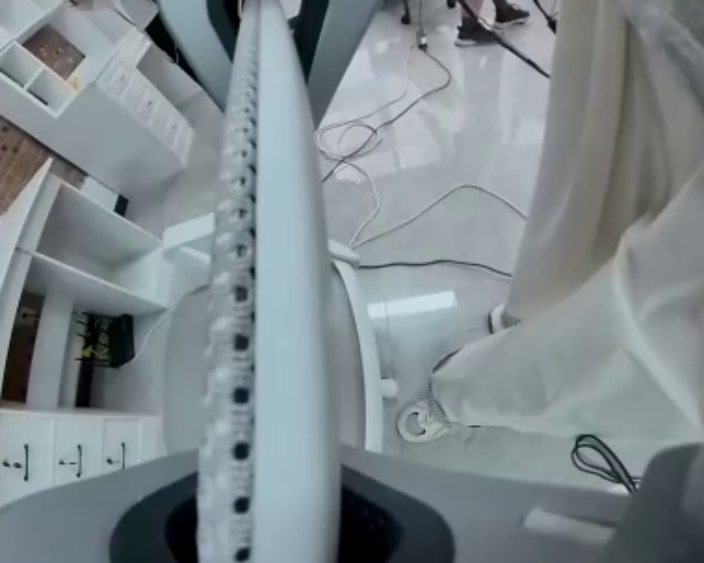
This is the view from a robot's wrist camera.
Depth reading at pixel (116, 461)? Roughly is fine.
It's 668 mm away.
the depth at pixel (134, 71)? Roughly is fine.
The camera is 1090 mm from pixel (134, 71).
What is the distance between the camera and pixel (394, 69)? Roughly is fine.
Roughly 1321 mm from the viewpoint.
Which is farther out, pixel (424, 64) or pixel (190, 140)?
Pixel (190, 140) is the farther one.
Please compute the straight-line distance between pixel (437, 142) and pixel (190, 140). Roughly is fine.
That's roughly 1516 mm.
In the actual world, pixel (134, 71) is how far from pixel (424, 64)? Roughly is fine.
approx 1587 mm
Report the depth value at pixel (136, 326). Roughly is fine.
1136 mm.
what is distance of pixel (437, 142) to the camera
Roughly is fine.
I'd estimate 1101 mm.
